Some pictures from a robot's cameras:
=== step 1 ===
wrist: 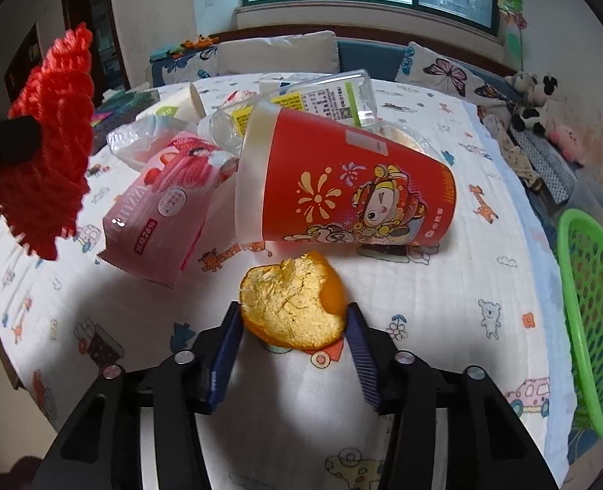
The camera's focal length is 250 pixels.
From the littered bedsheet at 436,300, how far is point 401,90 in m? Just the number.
0.451

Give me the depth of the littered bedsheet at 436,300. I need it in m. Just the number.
0.133

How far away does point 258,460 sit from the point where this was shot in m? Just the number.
0.083

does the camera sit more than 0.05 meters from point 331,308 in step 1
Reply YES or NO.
YES.

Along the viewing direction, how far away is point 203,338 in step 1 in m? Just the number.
0.087

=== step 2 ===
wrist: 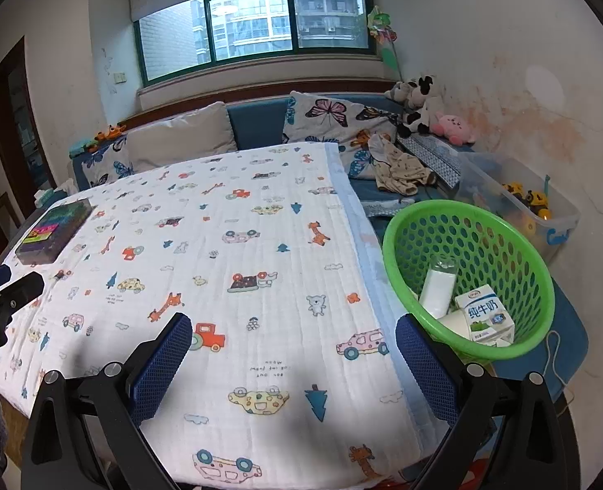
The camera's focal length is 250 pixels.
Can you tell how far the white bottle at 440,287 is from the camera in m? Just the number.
0.362

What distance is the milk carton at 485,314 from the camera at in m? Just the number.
0.273

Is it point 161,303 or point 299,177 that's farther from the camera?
point 299,177

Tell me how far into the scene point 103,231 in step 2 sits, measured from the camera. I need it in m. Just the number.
0.406

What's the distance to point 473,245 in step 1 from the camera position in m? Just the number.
0.158

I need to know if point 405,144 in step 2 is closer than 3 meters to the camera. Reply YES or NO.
YES.

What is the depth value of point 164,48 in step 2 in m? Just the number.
1.460

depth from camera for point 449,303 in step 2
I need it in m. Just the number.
0.346

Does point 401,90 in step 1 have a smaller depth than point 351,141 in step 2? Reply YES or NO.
YES.

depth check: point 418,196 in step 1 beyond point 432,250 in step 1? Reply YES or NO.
NO.

